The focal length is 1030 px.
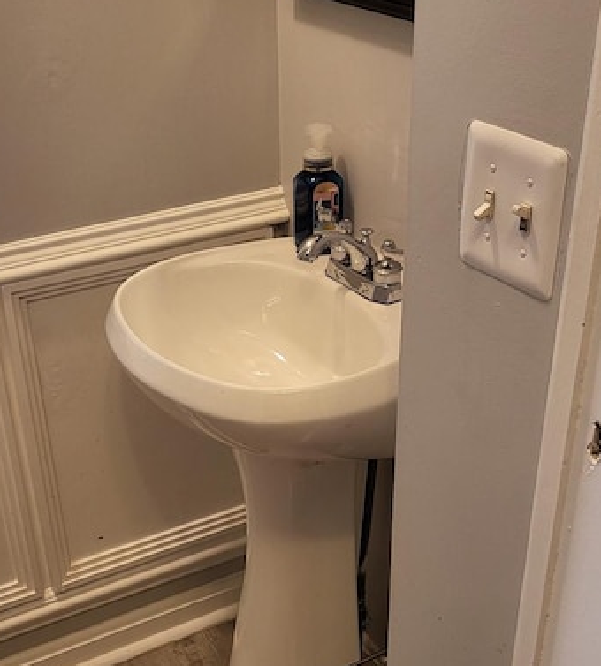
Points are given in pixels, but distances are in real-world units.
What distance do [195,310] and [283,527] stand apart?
13.6 inches

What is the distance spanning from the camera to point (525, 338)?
0.88 metres

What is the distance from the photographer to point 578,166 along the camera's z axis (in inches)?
30.6

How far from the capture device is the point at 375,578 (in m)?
1.73

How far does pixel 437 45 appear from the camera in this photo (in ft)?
2.88

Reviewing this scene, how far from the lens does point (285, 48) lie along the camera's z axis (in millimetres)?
1617

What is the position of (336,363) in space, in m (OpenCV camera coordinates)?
(0.05, 0.04, 1.44)

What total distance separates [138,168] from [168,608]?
83 cm

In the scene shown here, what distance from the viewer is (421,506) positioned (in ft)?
3.51

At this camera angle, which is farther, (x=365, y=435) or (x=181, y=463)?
(x=181, y=463)

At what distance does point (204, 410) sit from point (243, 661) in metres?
0.57

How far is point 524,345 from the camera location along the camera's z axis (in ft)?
2.91

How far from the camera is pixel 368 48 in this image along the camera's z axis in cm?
143

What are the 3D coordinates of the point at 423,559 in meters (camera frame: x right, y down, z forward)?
(0.13, 0.24, 1.10)

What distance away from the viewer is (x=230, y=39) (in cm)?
159

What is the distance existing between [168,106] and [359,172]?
31 cm

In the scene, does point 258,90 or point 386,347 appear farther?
point 258,90

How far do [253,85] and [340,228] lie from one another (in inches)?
11.8

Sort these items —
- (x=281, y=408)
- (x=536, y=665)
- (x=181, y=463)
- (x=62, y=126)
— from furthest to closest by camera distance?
(x=181, y=463) → (x=62, y=126) → (x=281, y=408) → (x=536, y=665)

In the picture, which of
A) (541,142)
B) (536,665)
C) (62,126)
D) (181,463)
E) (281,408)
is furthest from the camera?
(181,463)

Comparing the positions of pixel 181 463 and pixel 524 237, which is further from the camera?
pixel 181 463

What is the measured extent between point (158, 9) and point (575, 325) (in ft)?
3.11

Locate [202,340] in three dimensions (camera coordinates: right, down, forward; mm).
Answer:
(-145, 11, 1515)
